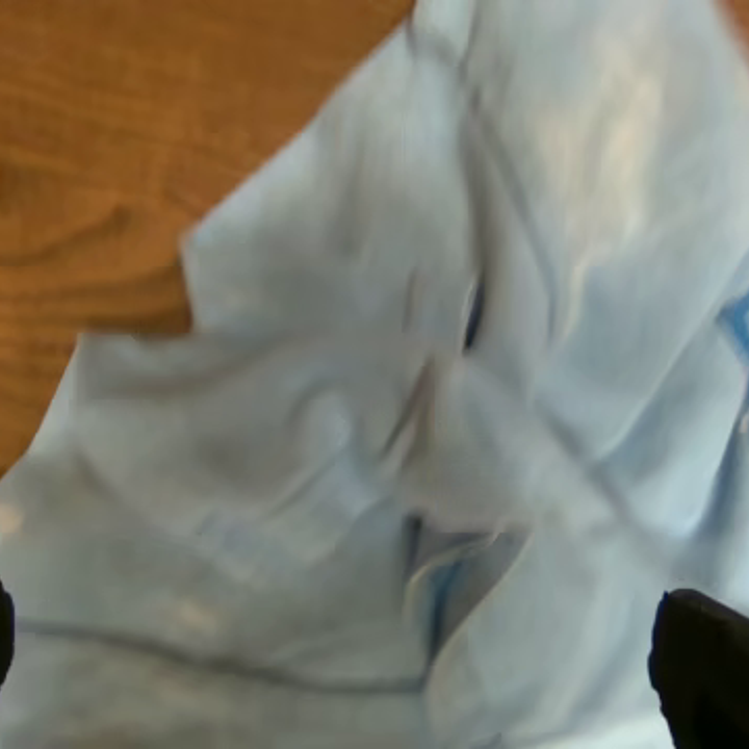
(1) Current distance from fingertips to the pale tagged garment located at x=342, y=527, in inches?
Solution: about 3.6 inches
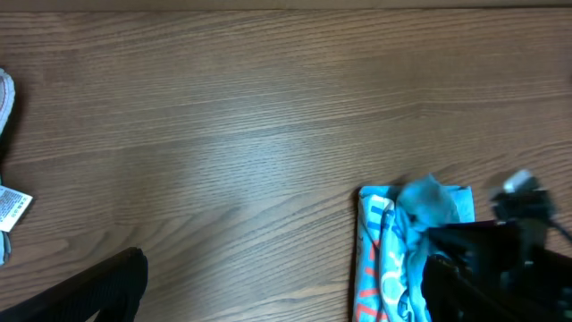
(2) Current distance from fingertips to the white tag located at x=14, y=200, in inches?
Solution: about 12.6 inches
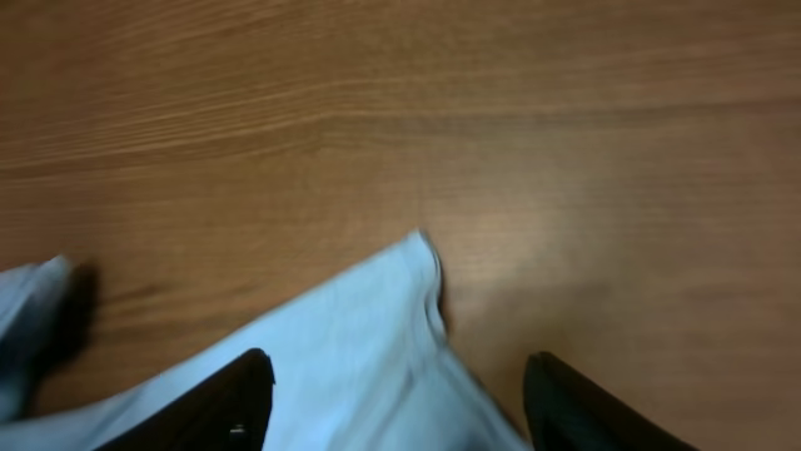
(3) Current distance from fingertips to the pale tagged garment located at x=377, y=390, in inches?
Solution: about 5.2 inches
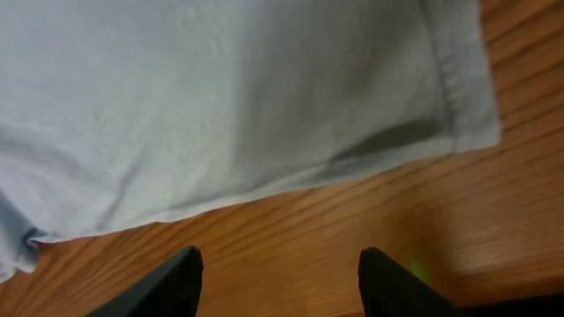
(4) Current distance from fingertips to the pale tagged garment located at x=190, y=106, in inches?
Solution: about 3.2 inches
